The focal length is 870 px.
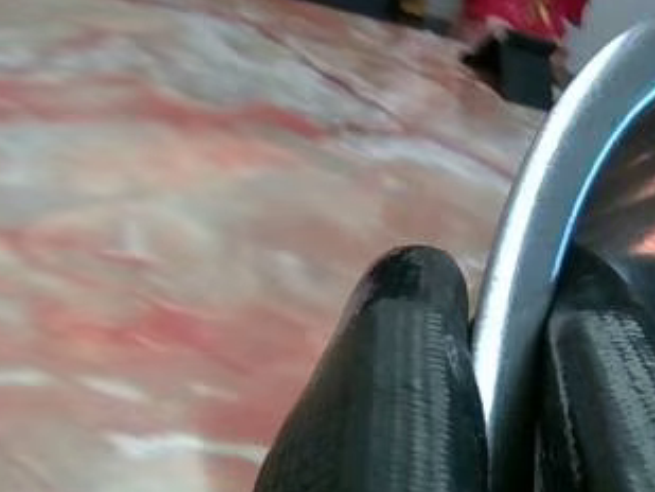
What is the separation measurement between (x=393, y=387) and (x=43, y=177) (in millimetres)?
397

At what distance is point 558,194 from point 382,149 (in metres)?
0.527

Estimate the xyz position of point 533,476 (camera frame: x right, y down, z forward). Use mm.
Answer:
(18, 20, 75)

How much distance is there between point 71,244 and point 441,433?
0.351 metres

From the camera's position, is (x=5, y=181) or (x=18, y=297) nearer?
(x=18, y=297)

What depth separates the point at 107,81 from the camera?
22.16 inches

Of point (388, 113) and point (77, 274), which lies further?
point (388, 113)

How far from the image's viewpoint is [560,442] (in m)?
0.068

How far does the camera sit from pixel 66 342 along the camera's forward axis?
0.334m

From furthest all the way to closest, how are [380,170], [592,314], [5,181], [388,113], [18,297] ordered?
[388,113] → [380,170] → [5,181] → [18,297] → [592,314]

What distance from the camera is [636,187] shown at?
13.5cm

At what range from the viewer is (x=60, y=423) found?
299 mm

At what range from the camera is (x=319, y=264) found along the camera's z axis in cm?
44.2

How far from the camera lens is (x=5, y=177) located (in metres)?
0.423

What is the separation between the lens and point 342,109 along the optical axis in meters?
0.653

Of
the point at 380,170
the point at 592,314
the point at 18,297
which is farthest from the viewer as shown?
the point at 380,170

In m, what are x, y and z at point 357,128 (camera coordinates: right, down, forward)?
(0.022, -0.087, 0.627)

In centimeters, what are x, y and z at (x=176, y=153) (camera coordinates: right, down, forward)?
(-8.6, -5.3, 50.2)

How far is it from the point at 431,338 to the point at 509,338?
0.011 meters

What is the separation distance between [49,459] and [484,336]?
238 mm

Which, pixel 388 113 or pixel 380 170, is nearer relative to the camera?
pixel 380 170

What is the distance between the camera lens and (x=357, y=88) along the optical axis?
0.713 meters

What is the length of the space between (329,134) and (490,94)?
0.974 feet
